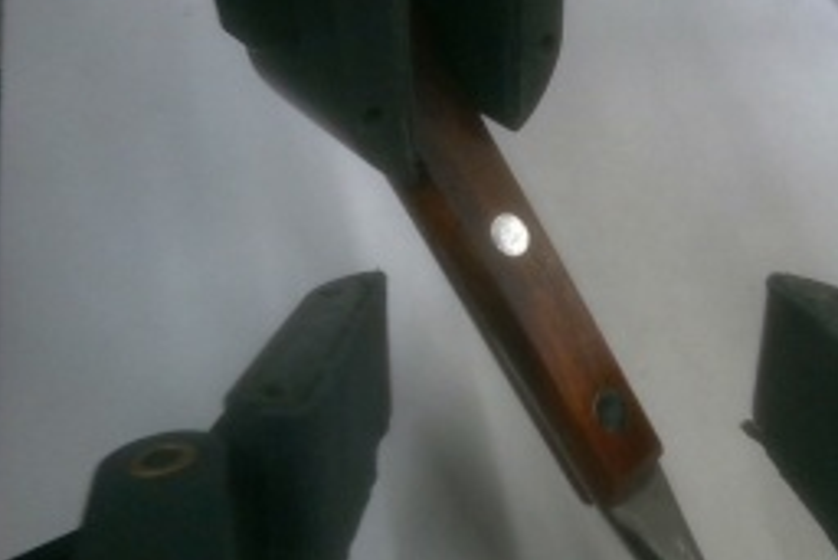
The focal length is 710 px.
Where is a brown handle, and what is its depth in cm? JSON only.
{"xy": [466, 198], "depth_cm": 8.9}
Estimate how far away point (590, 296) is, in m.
0.147
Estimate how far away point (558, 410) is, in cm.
9.0
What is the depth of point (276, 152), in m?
0.146
